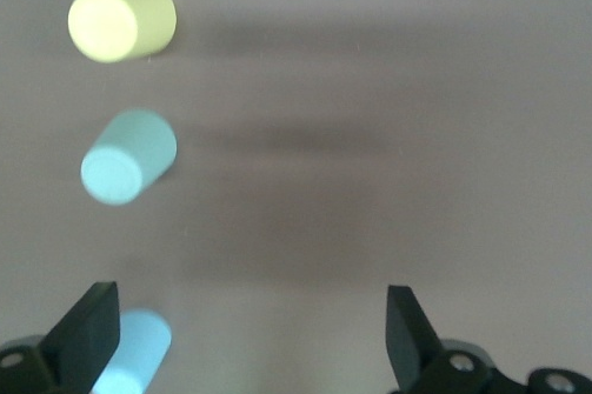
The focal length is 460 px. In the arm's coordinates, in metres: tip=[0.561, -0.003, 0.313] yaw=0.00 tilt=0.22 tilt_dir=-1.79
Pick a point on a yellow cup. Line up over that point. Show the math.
Yellow cup: pixel (124, 19)
Going straight down, the gripper lands at: (288, 89)
Error right in the picture ≈ -0.126 m
Error up in the picture ≈ 0.078 m
Picture right, in the arm's axes = (cos(yaw), sin(yaw)) = (cos(0.00), sin(0.00)) = (1.000, 0.000)
Picture up, in the arm's axes = (-sin(yaw), cos(yaw)) = (0.000, 1.000)
Move = error right × picture right + error up × picture up = -0.126 × (1.000, 0.000) + 0.078 × (0.000, 1.000) = (-0.126, 0.078) m
Target = tip + move = (0.561, -0.003) + (-0.126, 0.078) = (0.435, 0.075) m
Distance to move = √((-0.126)² + 0.078²) = 0.148 m
Already lined up (within 0.02 m)? 0.148 ≥ 0.02, so no
